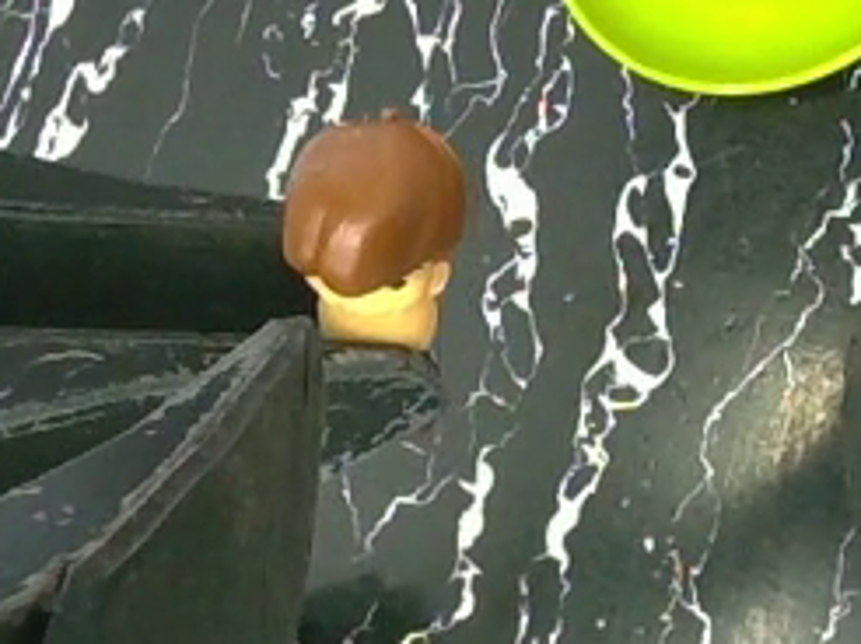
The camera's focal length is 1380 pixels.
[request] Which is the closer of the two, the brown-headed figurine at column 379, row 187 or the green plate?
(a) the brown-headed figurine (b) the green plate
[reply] a
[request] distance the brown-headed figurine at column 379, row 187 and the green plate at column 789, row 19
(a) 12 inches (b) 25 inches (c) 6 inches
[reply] a
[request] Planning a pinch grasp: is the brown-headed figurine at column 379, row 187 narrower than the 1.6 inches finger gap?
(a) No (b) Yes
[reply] b
